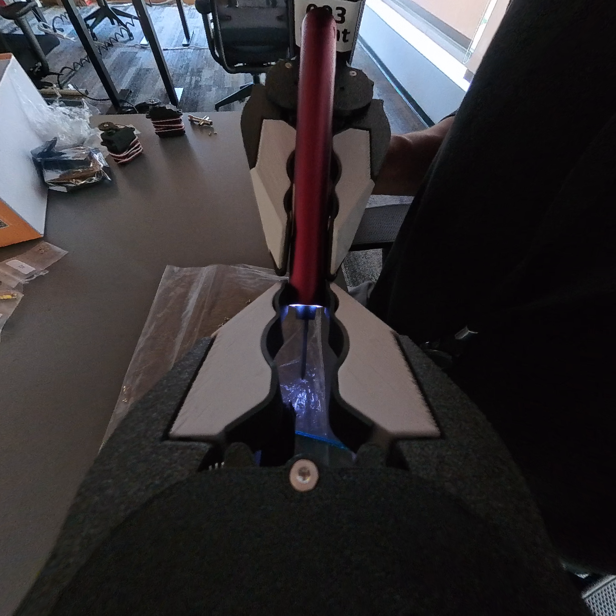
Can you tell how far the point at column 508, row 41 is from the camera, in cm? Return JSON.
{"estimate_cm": 15.1}
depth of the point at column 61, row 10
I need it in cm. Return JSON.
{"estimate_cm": 346.6}
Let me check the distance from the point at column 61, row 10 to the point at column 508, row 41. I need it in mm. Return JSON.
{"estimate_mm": 6118}
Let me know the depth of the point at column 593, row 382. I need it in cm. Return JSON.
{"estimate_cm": 13.4}
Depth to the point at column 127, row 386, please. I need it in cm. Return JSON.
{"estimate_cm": 22.3}
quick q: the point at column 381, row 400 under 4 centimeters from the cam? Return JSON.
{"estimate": false}
